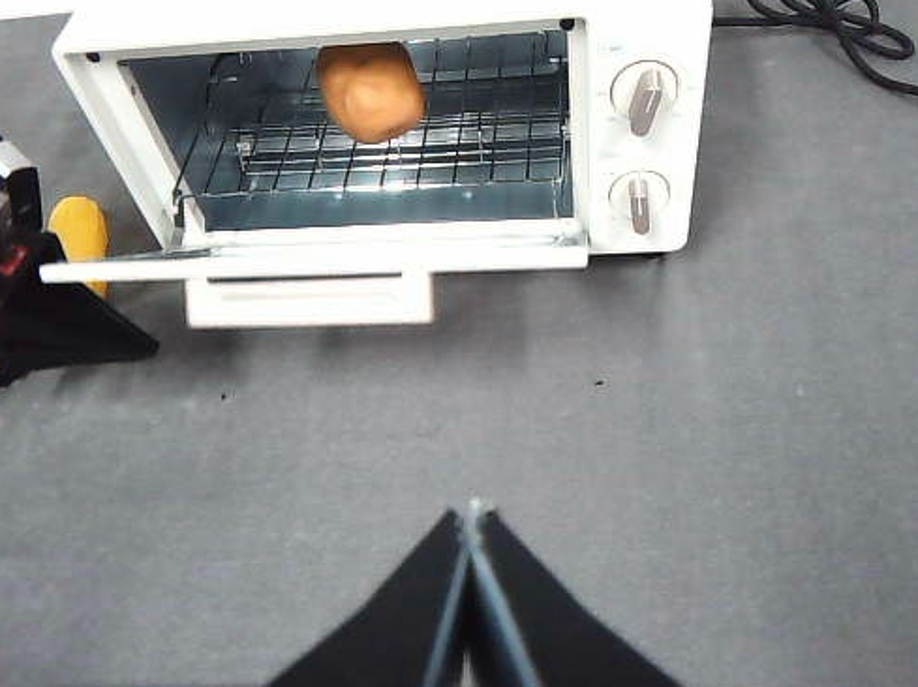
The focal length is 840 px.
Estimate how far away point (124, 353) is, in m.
0.535
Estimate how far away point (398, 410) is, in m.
0.538
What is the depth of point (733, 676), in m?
0.423
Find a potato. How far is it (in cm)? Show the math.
Position in the image: (372, 94)
Edges: (321, 96), (420, 89)
Span in pixels = √((420 − 321)² + (96 − 89)²) = 99 px
True span ≈ 5.9 cm
Depth = focal length × true span / span in pixels = 840 × 5.9 / 99 = 50.1 cm
